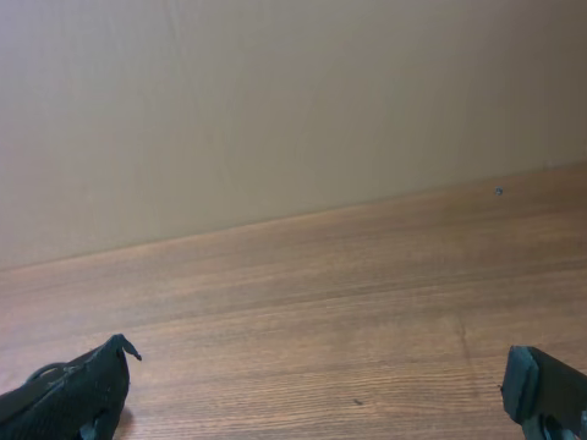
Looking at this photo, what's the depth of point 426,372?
31 cm
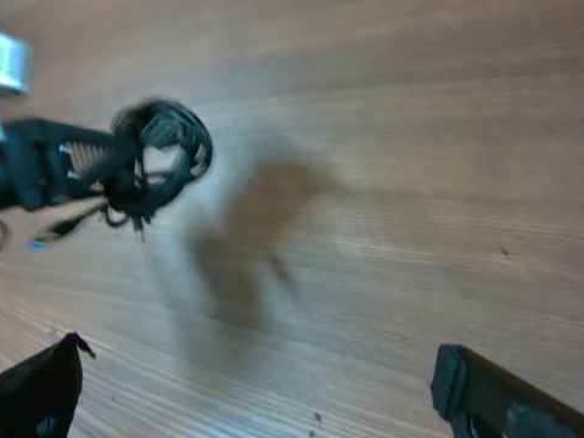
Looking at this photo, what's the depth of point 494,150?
31 cm
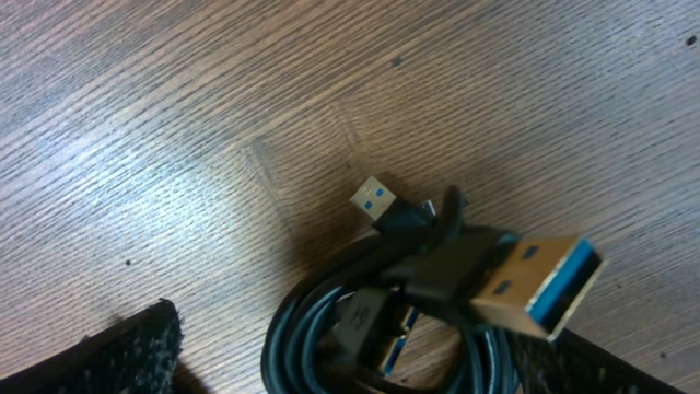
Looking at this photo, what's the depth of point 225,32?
12 cm
